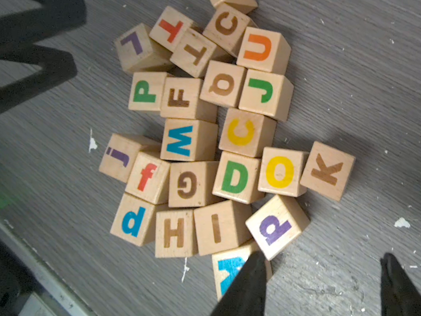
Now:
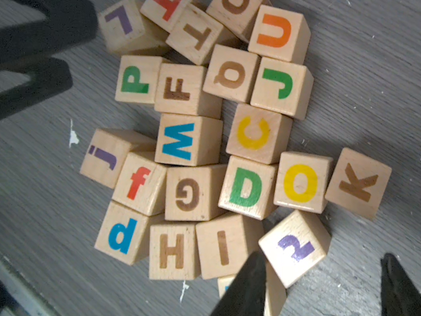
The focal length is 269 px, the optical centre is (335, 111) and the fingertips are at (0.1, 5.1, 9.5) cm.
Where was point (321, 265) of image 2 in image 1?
[301, 245]
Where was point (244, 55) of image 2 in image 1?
[233, 68]
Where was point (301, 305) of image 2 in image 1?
[285, 281]
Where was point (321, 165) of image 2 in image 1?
[296, 156]
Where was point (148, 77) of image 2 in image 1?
[155, 89]
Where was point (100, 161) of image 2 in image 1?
[115, 159]
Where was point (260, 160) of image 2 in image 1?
[247, 154]
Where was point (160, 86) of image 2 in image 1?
[165, 96]
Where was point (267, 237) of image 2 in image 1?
[252, 218]
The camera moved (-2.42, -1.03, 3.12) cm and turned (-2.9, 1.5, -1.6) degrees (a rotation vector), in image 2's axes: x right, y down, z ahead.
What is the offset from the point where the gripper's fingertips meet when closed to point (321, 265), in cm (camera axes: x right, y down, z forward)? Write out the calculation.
Match in image 1: (301, 245)
Lens distortion: small
Corrected for the turn = (301, 245) rotated by (2.9, -1.5, 1.6) degrees = (291, 228)
Disparity in y = 228 − 265 = -37 px
Pixels from centre = 228 − 111 = 117 px
Depth = (focal length × move down − pixels from centre × move ahead) ÷ disparity = (269 × (-1.03) − 117 × 3.12) ÷ (-37) = (-277.07 − 365.04) ÷ (-37) = -642.11 ÷ (-37) = 17.4 cm
Right of the camera ≈ -0.9 cm
Down from the camera ≈ 9.3 cm
Offset = (right, down, depth) − fingertips = (-0.9, 9.3, 17.4) − (0.1, 5.1, 9.5) = (-1.0, 4.2, 7.9) cm
Between the fingers? no
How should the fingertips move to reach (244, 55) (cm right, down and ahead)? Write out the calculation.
Match in image 1: (233, 68)
Lens distortion: small
Corrected for the turn = (233, 68) rotated by (2.9, -1.5, 1.6) degrees = (225, 50)
Disparity in x = 225 − 244 = -19 px
Pixels from centre = 225 − 335 = -110 px
Depth = (focal length × move right − pixels from centre × move ahead) ÷ disparity = (269 × (-2.42) − (-110) × 3.12) ÷ (-19) = (-650.98 − (-343.2)) ÷ (-19) = -307.78 ÷ (-19) = 16.2 cm
Right of the camera ≈ -5.5 cm
Down from the camera ≈ -3.1 cm
Offset = (right, down, depth) − fingertips = (-5.5, -3.1, 16.2) − (0.1, 5.1, 9.5) = (-5.6, -8.2, 6.7) cm
Between the fingers? no
